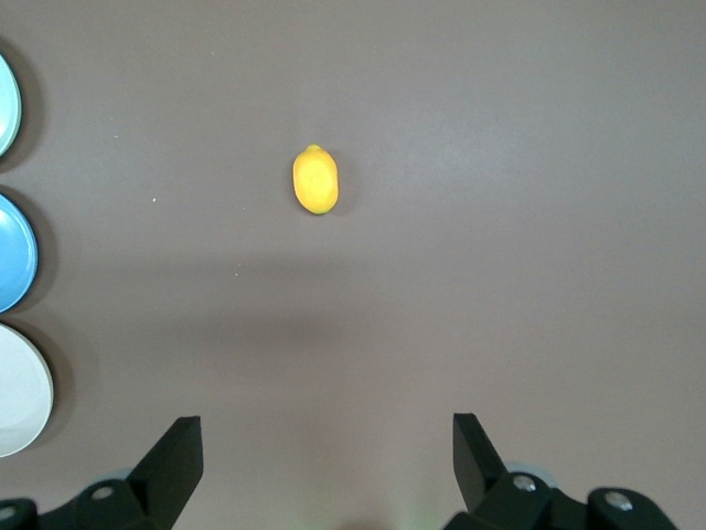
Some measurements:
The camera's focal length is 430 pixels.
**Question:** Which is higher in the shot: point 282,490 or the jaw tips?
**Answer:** the jaw tips

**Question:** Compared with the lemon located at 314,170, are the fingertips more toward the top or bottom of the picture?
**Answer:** bottom

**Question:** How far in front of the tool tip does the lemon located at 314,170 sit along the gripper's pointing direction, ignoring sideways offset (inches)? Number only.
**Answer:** 16.2

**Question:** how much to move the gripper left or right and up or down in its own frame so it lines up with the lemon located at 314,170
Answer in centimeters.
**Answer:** left: 3.8 / up: 13.8

